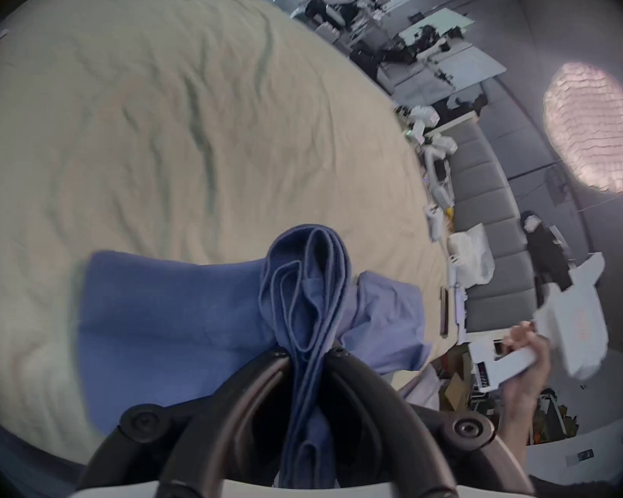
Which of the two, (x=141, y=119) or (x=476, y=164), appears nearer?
(x=141, y=119)

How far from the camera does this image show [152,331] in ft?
0.422

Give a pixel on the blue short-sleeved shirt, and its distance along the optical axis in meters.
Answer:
(182,322), 0.141 meters

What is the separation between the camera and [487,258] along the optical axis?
748 millimetres

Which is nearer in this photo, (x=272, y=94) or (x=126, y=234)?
(x=126, y=234)

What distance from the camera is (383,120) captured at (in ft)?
2.133

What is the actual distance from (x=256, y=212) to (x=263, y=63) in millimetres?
311

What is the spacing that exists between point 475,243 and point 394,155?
54.6 cm

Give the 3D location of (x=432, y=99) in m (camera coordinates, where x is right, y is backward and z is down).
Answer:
(1.523, -2.022, -1.875)

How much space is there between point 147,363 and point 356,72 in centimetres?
102.5

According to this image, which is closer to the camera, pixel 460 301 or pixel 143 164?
pixel 143 164

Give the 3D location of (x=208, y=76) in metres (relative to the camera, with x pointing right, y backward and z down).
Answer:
(-0.140, -0.211, -0.233)

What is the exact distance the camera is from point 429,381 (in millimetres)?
424

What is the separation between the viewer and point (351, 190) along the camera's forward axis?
363 millimetres

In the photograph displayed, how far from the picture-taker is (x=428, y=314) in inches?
19.24

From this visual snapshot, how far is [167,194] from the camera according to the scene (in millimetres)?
161

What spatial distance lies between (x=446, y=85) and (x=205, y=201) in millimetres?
3191

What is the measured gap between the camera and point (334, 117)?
40.0 cm
